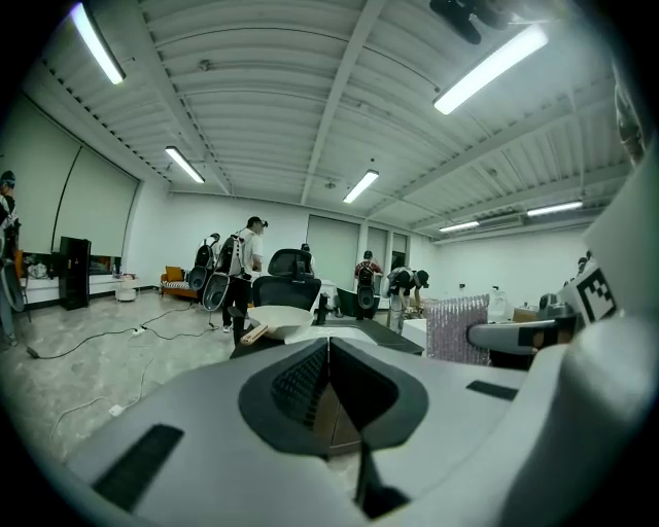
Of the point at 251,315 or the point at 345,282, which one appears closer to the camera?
the point at 251,315

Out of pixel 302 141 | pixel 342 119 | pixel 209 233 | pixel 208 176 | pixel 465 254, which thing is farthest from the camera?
pixel 465 254

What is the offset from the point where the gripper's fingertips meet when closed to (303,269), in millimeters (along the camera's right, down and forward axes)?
(-174, -9, 876)

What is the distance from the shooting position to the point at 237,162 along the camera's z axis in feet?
7.866

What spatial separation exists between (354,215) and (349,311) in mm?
2598

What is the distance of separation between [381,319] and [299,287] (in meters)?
3.258

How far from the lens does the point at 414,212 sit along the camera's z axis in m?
3.862

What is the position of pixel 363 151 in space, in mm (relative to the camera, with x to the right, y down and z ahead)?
(525, -1666, 2021)

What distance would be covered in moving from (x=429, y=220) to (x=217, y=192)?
591.3cm

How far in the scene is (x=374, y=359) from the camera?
71 millimetres

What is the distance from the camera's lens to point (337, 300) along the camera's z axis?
3971 mm

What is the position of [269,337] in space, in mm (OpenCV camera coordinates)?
(-245, 308, 579)

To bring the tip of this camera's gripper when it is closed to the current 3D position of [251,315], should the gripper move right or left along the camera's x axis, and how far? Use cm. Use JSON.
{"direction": "left", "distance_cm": 37.9}

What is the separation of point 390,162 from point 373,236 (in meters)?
2.642

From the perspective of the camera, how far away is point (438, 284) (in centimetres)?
493.0

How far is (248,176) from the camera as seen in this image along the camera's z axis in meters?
2.929

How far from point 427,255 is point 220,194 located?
6644 mm

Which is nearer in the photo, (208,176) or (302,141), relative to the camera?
(302,141)

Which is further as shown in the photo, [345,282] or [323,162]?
[345,282]

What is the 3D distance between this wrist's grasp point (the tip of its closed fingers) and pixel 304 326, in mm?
570

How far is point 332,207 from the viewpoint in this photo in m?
4.048

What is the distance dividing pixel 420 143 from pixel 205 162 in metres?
3.459

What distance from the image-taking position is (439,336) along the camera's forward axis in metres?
0.172

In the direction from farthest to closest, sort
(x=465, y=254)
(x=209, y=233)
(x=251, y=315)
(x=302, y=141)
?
1. (x=465, y=254)
2. (x=209, y=233)
3. (x=302, y=141)
4. (x=251, y=315)

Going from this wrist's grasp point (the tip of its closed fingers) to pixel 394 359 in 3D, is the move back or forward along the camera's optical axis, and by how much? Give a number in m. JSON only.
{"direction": "back", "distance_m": 0.043}

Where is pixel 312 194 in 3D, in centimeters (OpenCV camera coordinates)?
(-40.8, -168.3, 362.9)

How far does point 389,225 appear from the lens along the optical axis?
470.7 cm
